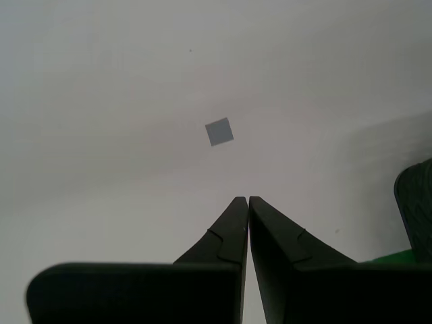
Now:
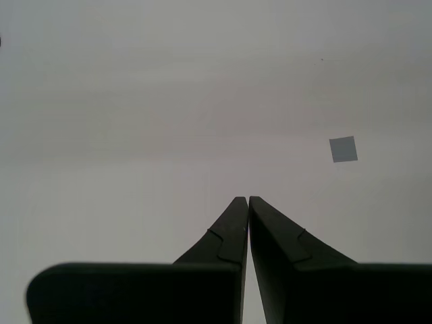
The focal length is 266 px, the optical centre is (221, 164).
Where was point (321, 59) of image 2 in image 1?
[191, 51]
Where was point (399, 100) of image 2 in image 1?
[267, 73]
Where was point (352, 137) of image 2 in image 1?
[227, 118]
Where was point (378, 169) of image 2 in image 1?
[255, 144]
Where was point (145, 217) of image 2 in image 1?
[54, 230]
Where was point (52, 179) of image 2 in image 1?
out of view
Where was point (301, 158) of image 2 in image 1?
[183, 149]
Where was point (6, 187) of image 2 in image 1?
out of view
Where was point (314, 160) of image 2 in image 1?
[194, 148]
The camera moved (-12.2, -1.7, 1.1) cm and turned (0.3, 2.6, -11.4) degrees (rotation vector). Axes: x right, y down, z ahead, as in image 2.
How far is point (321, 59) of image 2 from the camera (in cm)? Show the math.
Same point in image 1: (191, 51)
Lens distortion: small
Without the rotation = (191, 51) rotated by (-0.3, -2.6, 11.4) degrees = (202, 47)
Shift in x = 202 - 321 = -119 px
Pixels from centre = 202 - 221 = -19 px
Depth = (focal length · move right - pixels from centre · move ahead) / shift = (266 · (-12.2) - (-19) · 1.1) / (-119) = (-3245.2 - (-20.9)) / (-119) = -3224.3 / (-119) = 27.1 cm
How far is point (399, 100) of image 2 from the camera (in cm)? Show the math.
Same point in image 1: (267, 73)
Lens distortion: small
Without the rotation = (267, 73) rotated by (-0.3, -2.6, 11.4) degrees = (271, 85)
Shift in x = 271 - 399 = -128 px
Pixels from centre = 271 - 221 = 50 px
Depth = (focal length · move right - pixels from centre · move ahead) / shift = (266 · (-12.2) - 50 · 1.1) / (-128) = (-3245.2 - 55) / (-128) = -3300.2 / (-128) = 25.8 cm
